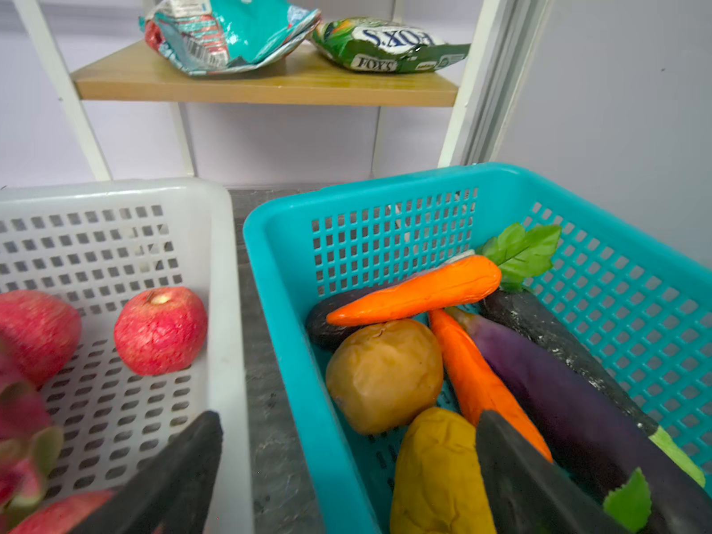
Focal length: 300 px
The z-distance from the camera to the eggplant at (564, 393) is 17.3 centimetres.
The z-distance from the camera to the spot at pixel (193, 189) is 19.3 centimetres.
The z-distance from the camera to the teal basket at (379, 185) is 22.1 centimetres.
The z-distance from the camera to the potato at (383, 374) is 17.5 centimetres.
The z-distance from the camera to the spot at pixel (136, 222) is 19.4 centimetres.
